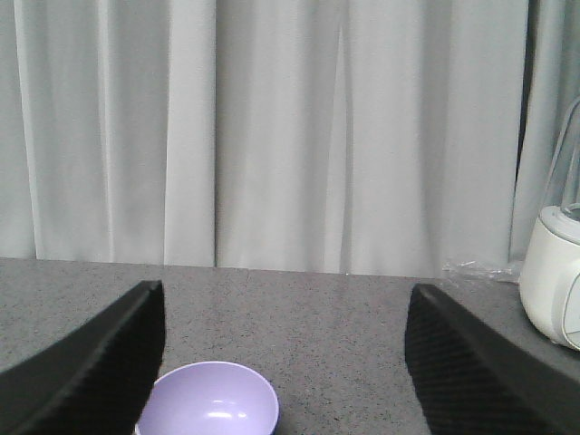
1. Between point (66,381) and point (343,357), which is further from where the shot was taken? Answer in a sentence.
Ranking point (343,357) and point (66,381) by depth, the farther comes out as point (343,357).
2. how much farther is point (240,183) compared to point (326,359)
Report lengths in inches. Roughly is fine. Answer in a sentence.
The additional distance from the camera to point (240,183), beyond point (326,359), is 9 inches.
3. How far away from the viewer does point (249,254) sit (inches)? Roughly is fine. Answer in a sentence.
Seen from the camera, point (249,254) lies at a depth of 34 inches.
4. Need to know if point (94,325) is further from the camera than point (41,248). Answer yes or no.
No
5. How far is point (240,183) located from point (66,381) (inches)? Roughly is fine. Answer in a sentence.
From point (240,183) to point (66,381) it is 30 inches.
